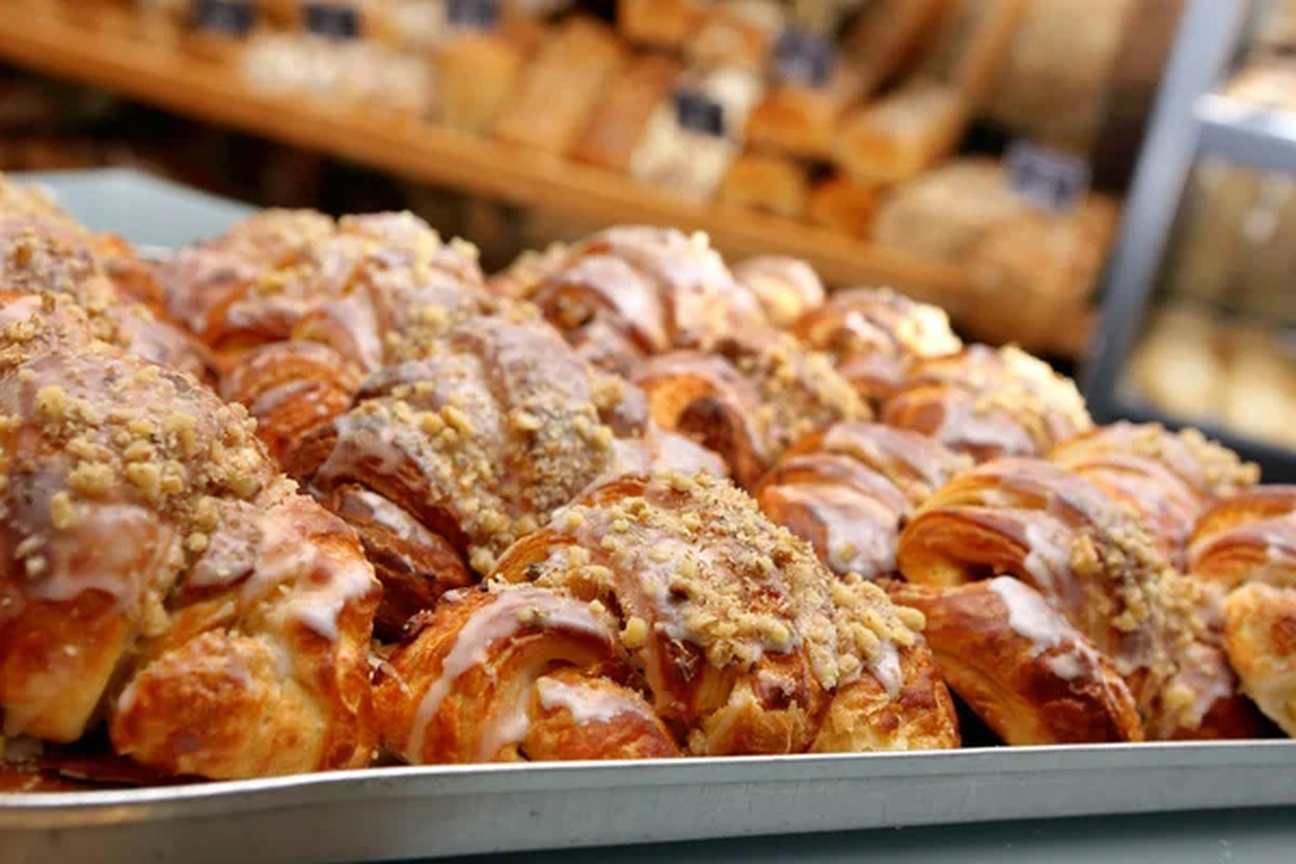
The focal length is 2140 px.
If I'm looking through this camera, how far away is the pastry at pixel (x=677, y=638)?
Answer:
approximately 20.6 in
